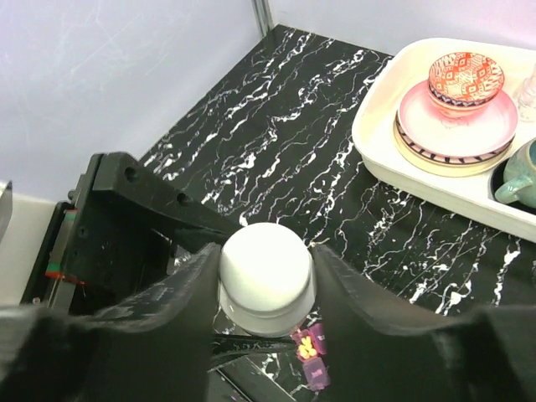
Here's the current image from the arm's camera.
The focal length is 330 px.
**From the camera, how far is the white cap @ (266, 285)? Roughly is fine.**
approx. 0.13 m

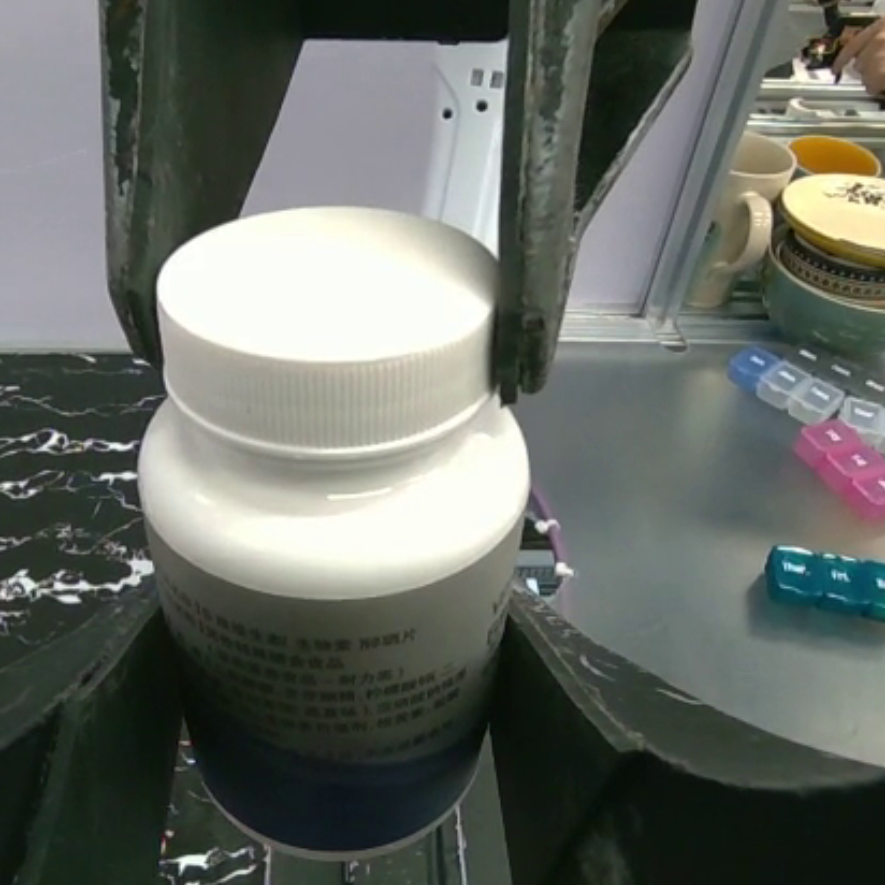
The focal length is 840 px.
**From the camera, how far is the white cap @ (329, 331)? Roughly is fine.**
approx. 0.08 m

